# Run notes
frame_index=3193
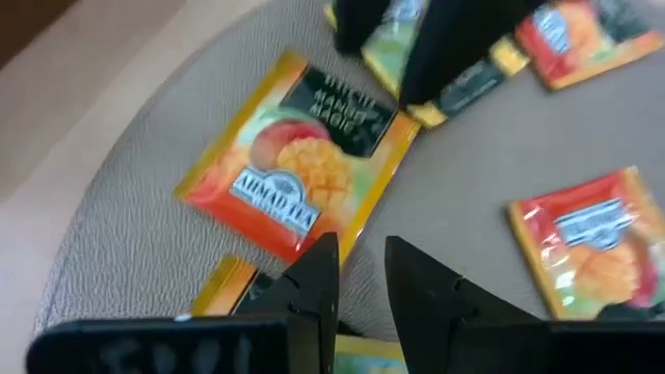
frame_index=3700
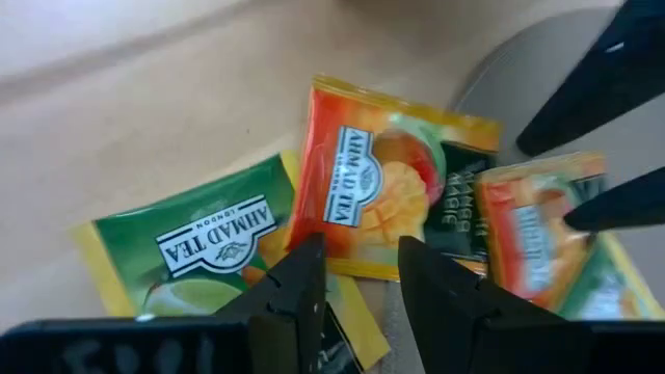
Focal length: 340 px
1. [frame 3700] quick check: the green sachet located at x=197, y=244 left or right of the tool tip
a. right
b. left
b.
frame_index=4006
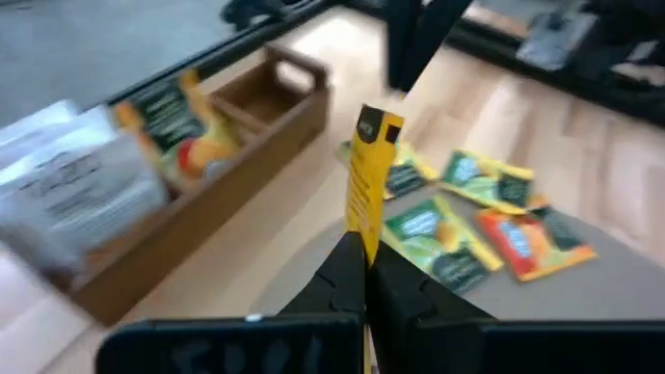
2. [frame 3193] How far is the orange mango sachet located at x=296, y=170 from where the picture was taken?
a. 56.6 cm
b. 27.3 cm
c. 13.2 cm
c.
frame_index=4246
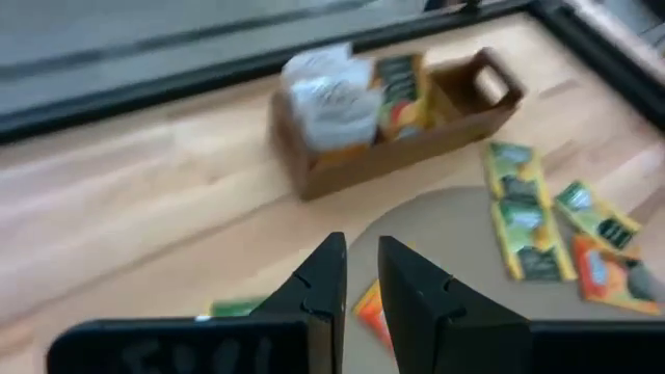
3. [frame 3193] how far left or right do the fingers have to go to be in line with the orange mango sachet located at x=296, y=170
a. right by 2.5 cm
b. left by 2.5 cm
b.
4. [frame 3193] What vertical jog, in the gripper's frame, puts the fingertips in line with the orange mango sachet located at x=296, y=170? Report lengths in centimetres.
Up by 1.7 cm
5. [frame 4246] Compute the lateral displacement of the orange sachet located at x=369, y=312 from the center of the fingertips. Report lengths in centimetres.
Right by 1.5 cm
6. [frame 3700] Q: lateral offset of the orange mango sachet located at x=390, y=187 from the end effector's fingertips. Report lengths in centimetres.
Right by 0.9 cm
